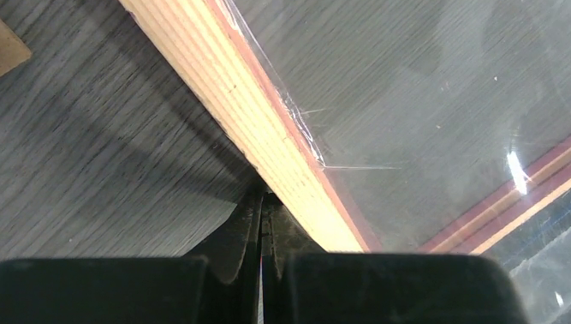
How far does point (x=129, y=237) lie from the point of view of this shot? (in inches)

5.2 inches

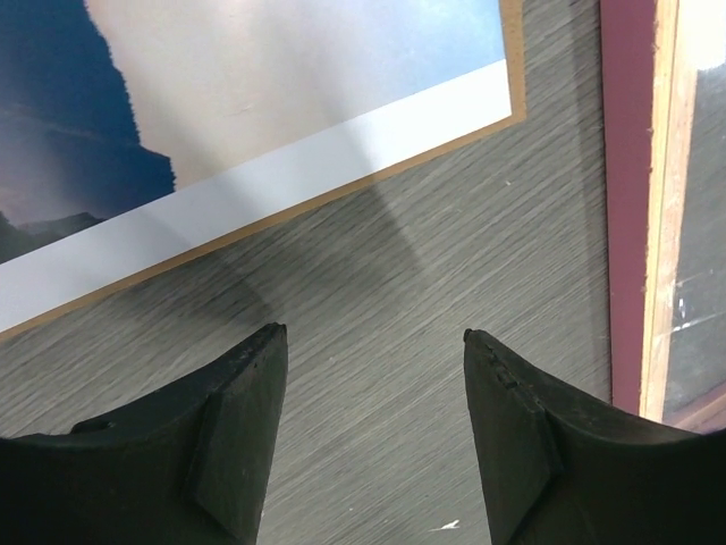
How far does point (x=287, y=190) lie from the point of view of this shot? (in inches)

5.0 inches

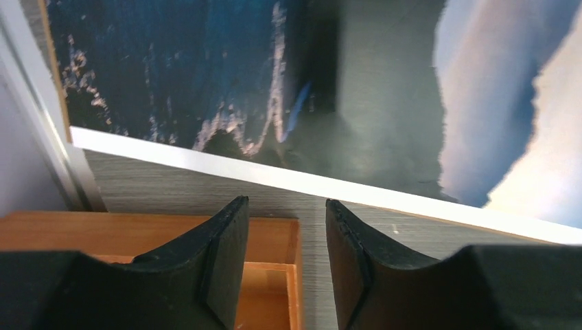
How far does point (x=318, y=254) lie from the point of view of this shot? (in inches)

10.0 inches

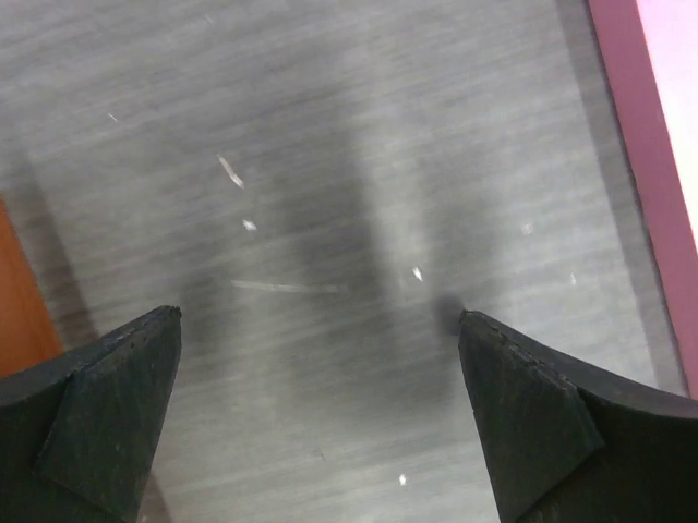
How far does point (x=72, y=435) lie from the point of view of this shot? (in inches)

3.3 inches

